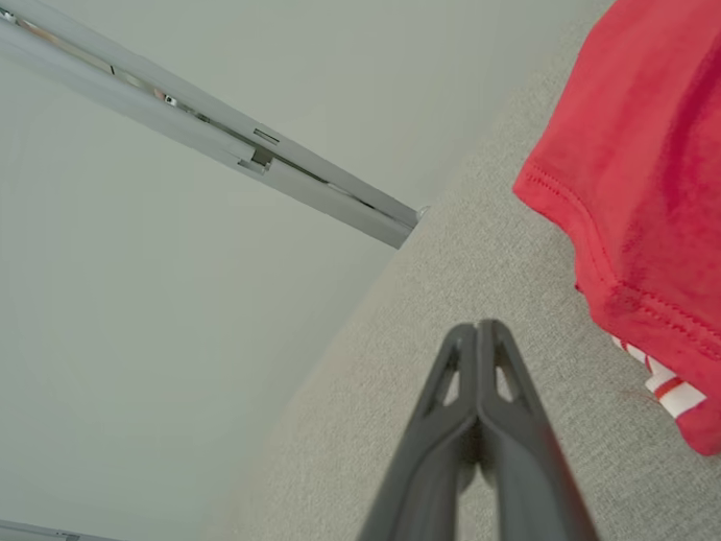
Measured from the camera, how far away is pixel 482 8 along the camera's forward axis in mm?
646

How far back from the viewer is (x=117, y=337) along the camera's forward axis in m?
0.931

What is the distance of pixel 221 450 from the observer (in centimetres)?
110.5

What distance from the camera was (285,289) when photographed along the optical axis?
88.1 centimetres

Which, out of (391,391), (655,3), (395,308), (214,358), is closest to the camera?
(655,3)

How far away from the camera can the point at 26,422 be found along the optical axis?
1.037 metres

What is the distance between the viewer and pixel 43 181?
2.544 ft

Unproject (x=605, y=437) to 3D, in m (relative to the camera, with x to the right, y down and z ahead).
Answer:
(0.097, 0.066, 0.188)

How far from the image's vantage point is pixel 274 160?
0.763 m

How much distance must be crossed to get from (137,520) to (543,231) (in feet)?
4.149

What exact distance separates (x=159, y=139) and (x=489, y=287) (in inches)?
22.97

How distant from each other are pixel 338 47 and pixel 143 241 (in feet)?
1.327

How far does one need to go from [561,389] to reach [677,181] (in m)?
0.116

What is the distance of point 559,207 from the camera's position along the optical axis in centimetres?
20.4

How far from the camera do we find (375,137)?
2.450 ft

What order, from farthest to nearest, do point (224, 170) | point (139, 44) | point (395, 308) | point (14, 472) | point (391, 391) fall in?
point (14, 472) > point (224, 170) > point (139, 44) > point (395, 308) > point (391, 391)

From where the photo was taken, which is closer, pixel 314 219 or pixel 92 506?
pixel 314 219

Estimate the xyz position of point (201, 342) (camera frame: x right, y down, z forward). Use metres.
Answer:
(-0.265, 0.123, 0.940)

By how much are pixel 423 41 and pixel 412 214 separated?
0.251m

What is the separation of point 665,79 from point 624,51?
0.094 ft

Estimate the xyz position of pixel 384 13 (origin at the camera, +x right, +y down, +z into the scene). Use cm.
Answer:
(3.2, -31.8, 65.5)

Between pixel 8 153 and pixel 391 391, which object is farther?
pixel 8 153

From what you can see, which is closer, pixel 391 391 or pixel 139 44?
pixel 391 391
